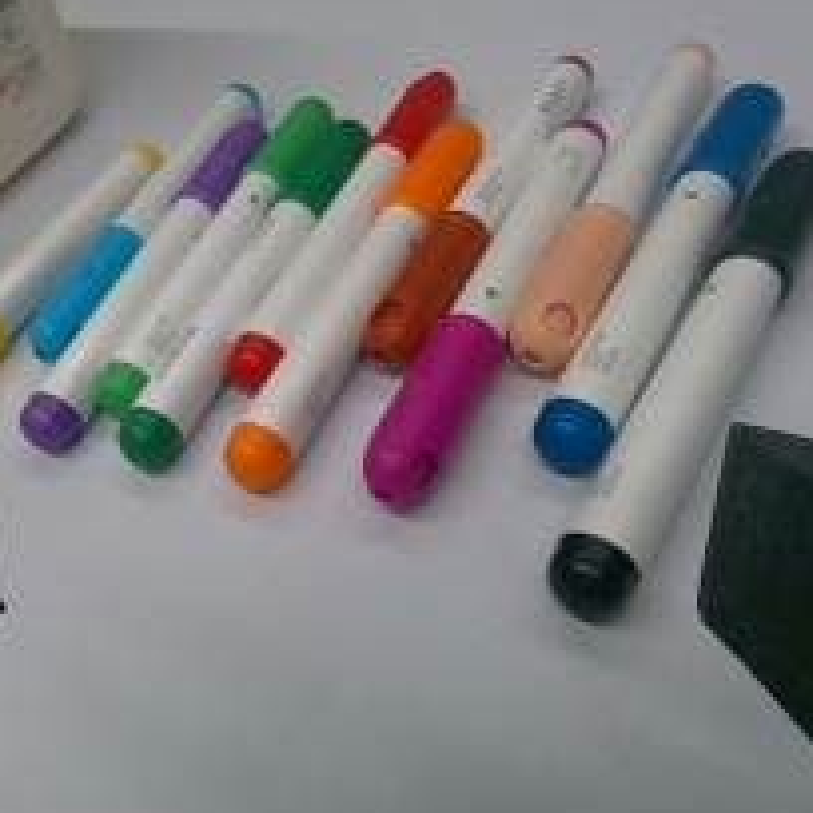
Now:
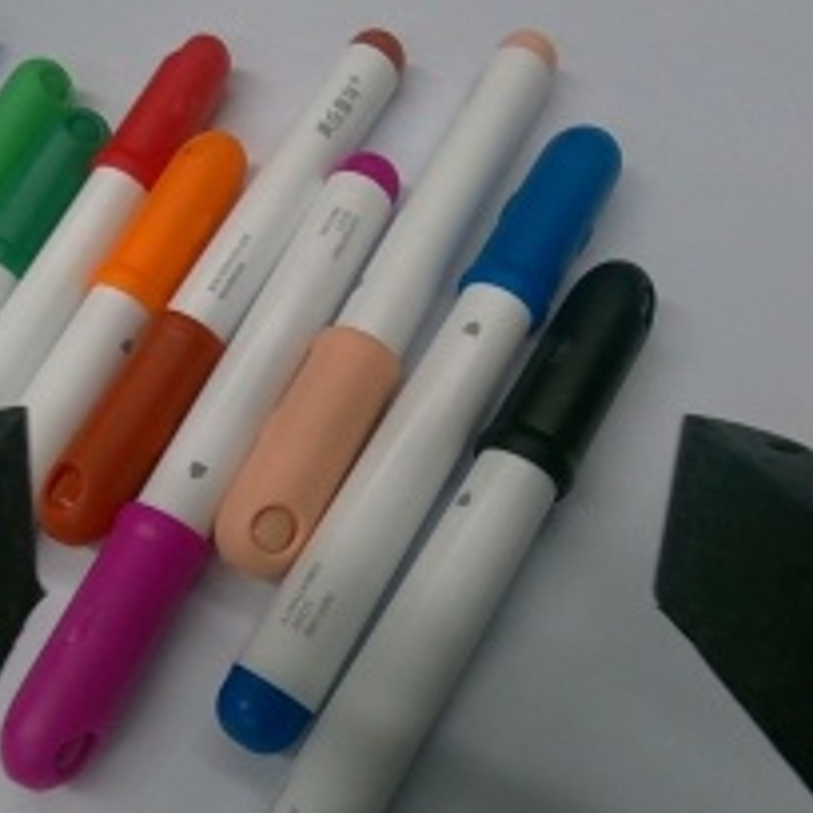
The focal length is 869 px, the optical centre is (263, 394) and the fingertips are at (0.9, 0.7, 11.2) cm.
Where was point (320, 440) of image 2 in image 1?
[587, 267]
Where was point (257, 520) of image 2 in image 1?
[547, 313]
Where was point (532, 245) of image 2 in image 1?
[728, 145]
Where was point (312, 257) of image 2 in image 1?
[553, 175]
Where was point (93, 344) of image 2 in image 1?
[391, 237]
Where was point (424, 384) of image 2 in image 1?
[661, 230]
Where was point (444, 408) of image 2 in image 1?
[681, 241]
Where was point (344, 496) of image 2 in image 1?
[612, 299]
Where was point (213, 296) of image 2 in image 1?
[481, 202]
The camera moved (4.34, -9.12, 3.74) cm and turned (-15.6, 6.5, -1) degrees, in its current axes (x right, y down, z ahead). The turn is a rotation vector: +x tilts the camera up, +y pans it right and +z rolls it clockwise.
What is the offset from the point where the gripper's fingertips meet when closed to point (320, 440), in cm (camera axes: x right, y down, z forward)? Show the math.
Match in image 1: (587, 267)
Lens distortion: small
Corrected for the turn = (587, 267) rotated by (15.6, -6.5, 1) degrees = (503, 24)
Parallax in y = 24 − 440 = -416 px
Pixels from centre = 24 − 394 = -370 px
Depth = (focal length × move down − pixels from centre × move ahead) / parallax = (869 × (-9.12) − (-370) × 3.74) / (-416) = (-7925.28 − (-1383.8)) / (-416) = -6541.48 / (-416) = 15.7 cm
Right of the camera = (x − centre x) × depth / focal length = (320 − 263) × 15.7 / 869 = 1.0 cm
Down from the camera = (y − centre y) × depth / focal length = (440 − 394) × 15.7 / 869 = 0.8 cm
Offset = (right, down, depth) − fingertips = (1.0, 0.8, 15.7) − (0.9, 0.7, 11.2) = (0.1, 0.1, 4.5) cm
Is that point where the fingertips would close? no
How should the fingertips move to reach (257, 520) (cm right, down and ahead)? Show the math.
Match in image 1: (547, 313)
Lens distortion: small
Corrected for the turn = (547, 313) rotated by (15.6, -6.5, 1) degrees = (459, 73)
Parallax in y = 73 − 520 = -447 px
Pixels from centre = 73 − 394 = -321 px
Depth = (focal length × move down − pixels from centre × move ahead) / parallax = (869 × (-9.12) − (-321) × 3.74) / (-447) = (-7925.28 − (-1200.54)) / (-447) = -6724.74 / (-447) = 15.0 cm
Right of the camera = (x − centre x) × depth / focal length = (257 − 263) × 15.0 / 869 = -0.1 cm
Down from the camera = (y − centre y) × depth / focal length = (520 − 394) × 15.0 / 869 = 2.2 cm
Offset = (right, down, depth) − fingertips = (-0.1, 2.2, 15.0) − (0.9, 0.7, 11.2) = (-1.0, 1.5, 3.8) cm
Is that point where the fingertips would close? no
